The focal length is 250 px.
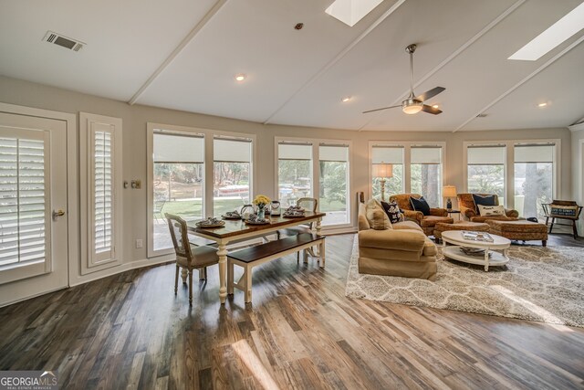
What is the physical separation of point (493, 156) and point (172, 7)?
7557mm

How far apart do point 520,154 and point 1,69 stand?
9576 mm

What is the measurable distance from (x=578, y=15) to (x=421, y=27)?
2.55m

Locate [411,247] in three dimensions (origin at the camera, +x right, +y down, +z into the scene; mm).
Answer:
(1555, 674, 3289)

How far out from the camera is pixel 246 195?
5.26m

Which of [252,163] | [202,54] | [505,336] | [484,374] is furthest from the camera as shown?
[252,163]

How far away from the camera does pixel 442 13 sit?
124 inches

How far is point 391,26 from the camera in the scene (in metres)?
3.25

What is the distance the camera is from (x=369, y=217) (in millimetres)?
3666

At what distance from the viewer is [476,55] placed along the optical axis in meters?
4.04

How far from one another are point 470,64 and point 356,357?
4.80 metres

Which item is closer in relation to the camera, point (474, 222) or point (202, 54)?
point (202, 54)

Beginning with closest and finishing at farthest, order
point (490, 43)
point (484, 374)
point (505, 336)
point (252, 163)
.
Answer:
point (484, 374) → point (505, 336) → point (490, 43) → point (252, 163)

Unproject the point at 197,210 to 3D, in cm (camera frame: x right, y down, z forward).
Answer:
(-173, 28, 466)

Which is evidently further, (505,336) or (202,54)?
(202,54)

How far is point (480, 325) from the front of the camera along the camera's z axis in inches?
93.3

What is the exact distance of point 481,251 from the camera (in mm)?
4070

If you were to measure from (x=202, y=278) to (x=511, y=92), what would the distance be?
6.63 m

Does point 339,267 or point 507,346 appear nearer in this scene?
point 507,346

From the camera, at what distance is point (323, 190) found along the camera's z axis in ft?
20.3

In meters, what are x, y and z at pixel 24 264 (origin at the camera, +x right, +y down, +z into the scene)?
(-3.03, 0.79, 2.87)

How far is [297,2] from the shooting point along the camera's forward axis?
264 cm

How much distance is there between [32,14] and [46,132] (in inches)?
53.5
